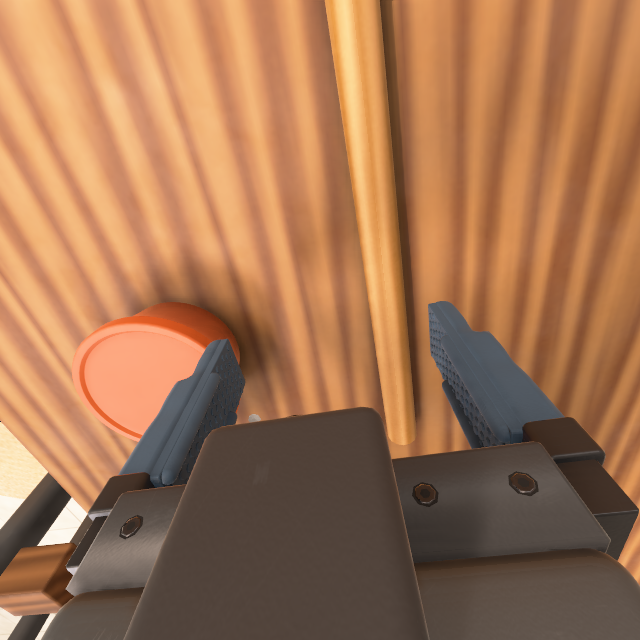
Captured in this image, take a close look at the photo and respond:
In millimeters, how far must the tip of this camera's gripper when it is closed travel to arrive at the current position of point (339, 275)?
75

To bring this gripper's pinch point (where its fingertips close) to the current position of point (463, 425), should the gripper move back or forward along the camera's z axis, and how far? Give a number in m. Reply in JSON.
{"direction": "back", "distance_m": 0.045}

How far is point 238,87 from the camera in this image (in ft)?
0.554

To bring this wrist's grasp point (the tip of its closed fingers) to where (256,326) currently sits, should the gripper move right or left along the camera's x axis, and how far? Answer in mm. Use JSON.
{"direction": "left", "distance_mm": 52}

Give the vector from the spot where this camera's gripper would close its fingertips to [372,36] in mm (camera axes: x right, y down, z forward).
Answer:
(18, -137, -16)

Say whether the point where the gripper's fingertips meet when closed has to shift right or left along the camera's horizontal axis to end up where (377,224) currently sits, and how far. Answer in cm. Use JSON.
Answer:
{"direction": "right", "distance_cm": 2.7}

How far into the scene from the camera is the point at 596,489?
0.065 meters

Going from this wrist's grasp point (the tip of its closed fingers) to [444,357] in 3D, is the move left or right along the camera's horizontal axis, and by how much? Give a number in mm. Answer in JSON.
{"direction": "right", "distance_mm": 47}

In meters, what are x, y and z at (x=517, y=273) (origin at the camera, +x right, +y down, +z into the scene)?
(0.133, -0.031, 0.216)

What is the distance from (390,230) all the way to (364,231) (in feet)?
0.048

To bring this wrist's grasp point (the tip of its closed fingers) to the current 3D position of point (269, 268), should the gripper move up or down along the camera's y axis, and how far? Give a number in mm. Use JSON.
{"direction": "up", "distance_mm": 47}

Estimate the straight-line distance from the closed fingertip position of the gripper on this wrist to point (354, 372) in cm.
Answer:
10.7

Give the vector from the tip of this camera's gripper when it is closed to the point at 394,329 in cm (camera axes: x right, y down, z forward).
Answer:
(4.4, -0.6, 5.4)

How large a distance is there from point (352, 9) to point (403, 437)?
26.3 centimetres

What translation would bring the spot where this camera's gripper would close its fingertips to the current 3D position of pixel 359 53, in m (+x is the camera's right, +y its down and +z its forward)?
(0.013, -0.131, -0.015)

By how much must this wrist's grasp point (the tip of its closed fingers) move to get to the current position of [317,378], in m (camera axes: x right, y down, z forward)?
(-0.007, 0.035, 0.104)

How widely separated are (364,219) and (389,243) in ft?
0.065

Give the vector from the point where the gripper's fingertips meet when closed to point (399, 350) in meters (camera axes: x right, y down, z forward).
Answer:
(0.049, 0.008, 0.062)

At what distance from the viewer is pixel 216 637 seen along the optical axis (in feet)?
0.103

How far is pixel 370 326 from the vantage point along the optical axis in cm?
23.8
